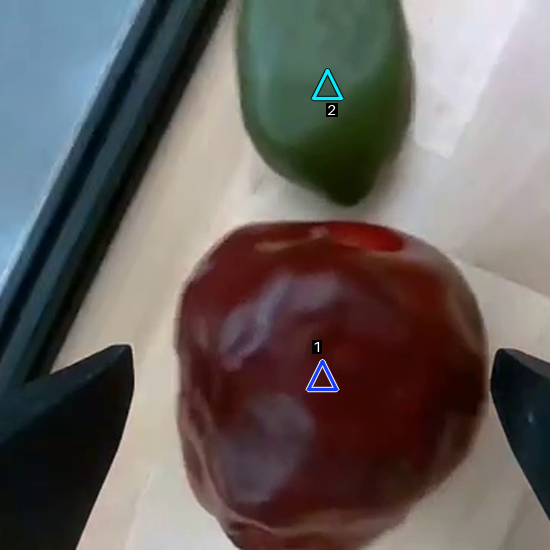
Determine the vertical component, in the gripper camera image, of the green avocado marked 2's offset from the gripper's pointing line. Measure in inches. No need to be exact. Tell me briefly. Roughly 2 inches up.
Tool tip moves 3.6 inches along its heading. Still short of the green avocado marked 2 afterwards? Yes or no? No
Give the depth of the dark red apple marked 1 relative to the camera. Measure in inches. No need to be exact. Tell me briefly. 3 inches, roughly.
